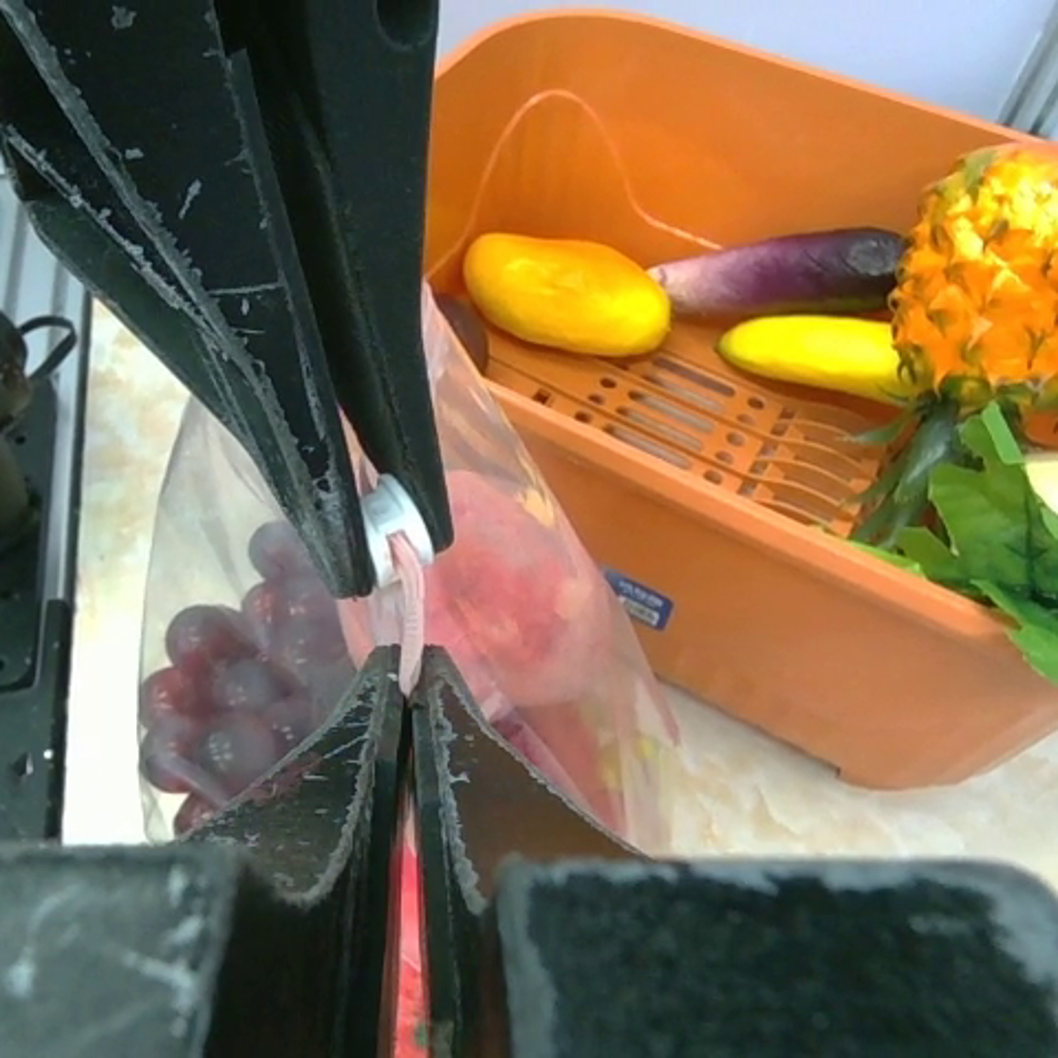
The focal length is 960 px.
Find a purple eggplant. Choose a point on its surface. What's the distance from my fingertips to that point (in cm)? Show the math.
Where the fingertips would meet: pixel (411, 667), depth ≈ 14.9 cm
Purple eggplant: pixel (823, 270), depth ≈ 48.1 cm
Forward = object depth − fingertip depth = 48.1 − 14.9 = 33.2 cm
Right of the fingertips ≈ 20.0 cm
Down from the fingertips ≈ -15.5 cm
Distance = √(forward² + right² + down²) = √(33.2² + 20.0² + (-15.5)²) = 41.7 cm
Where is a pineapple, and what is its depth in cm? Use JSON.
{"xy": [1037, 270], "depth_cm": 35.4}
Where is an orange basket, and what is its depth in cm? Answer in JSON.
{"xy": [640, 137], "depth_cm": 52.6}
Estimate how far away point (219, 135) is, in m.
0.097
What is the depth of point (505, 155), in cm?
52.7
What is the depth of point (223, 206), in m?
0.102
